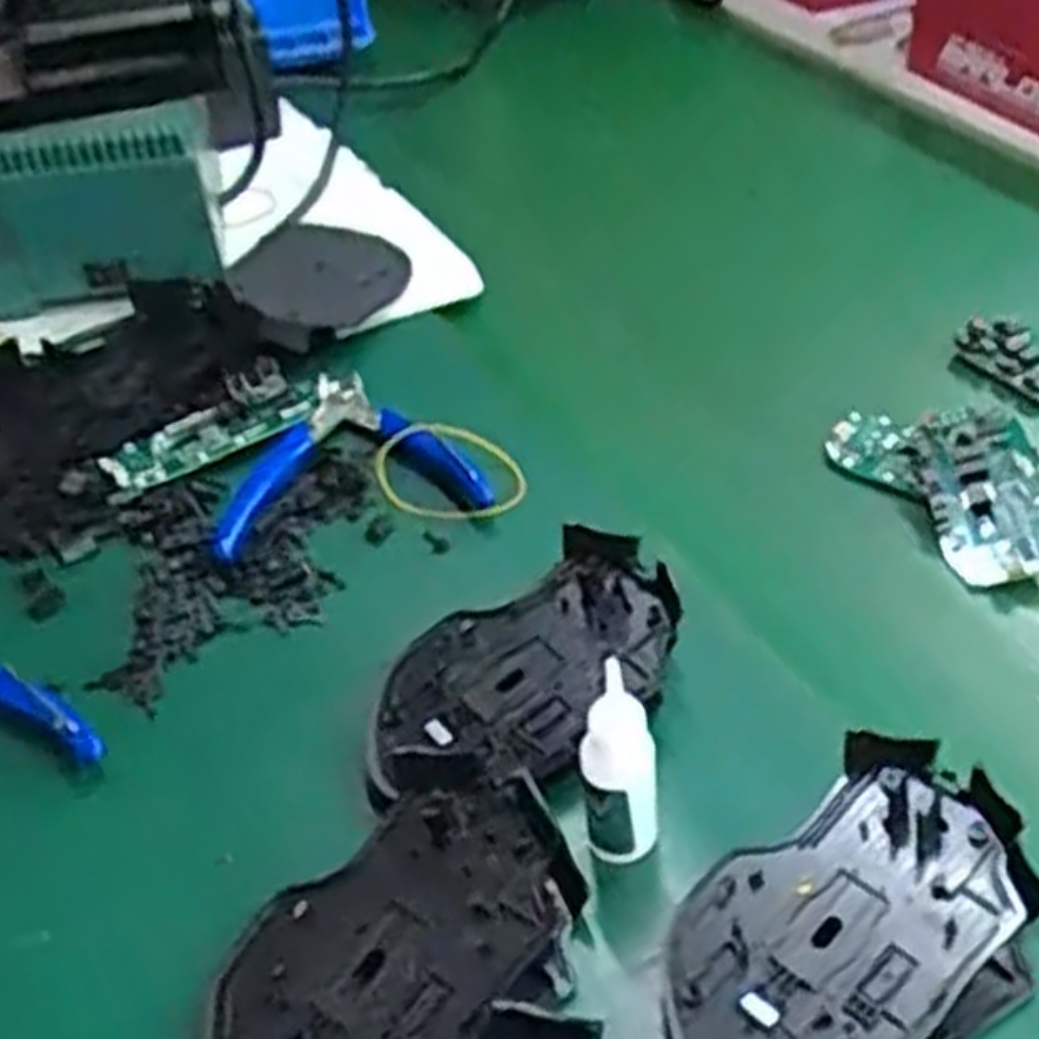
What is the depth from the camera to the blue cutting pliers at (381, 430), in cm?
55.2
